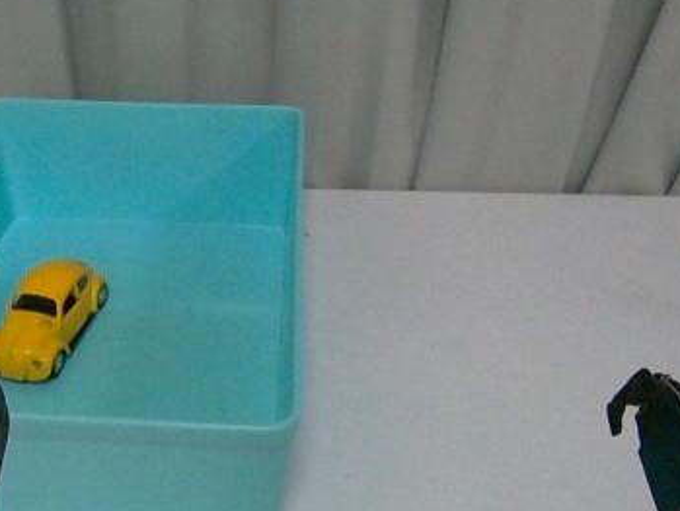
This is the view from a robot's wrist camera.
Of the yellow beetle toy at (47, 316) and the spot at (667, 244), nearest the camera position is the yellow beetle toy at (47, 316).
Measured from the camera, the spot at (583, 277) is 60.3 cm away.
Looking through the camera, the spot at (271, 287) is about 54.7 cm away.
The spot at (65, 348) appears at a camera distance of 43.8 cm.
